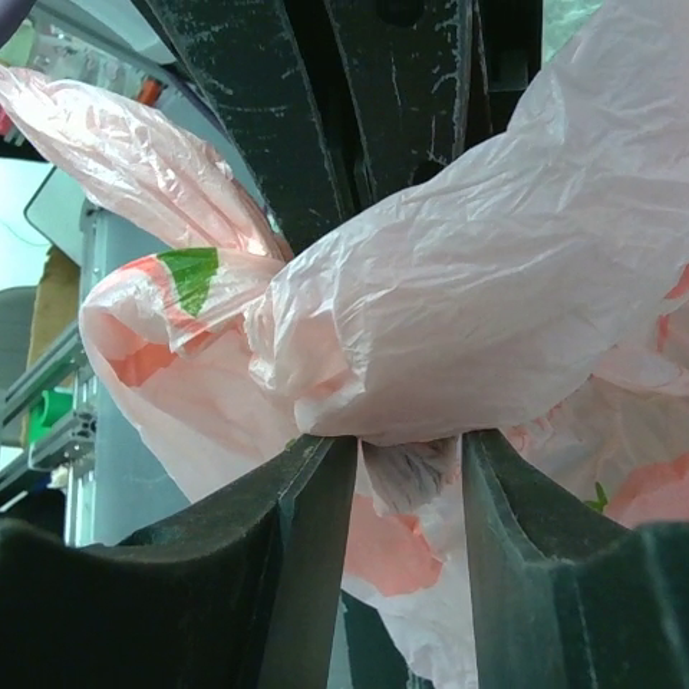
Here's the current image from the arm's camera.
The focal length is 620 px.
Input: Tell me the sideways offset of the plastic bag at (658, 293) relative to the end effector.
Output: Taken left-right from the claw, the plastic bag at (658, 293) is located 4.5cm to the right.
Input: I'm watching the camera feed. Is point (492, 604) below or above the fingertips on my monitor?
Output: In the photo, point (492, 604) is below the fingertips.
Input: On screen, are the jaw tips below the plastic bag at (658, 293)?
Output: Yes.
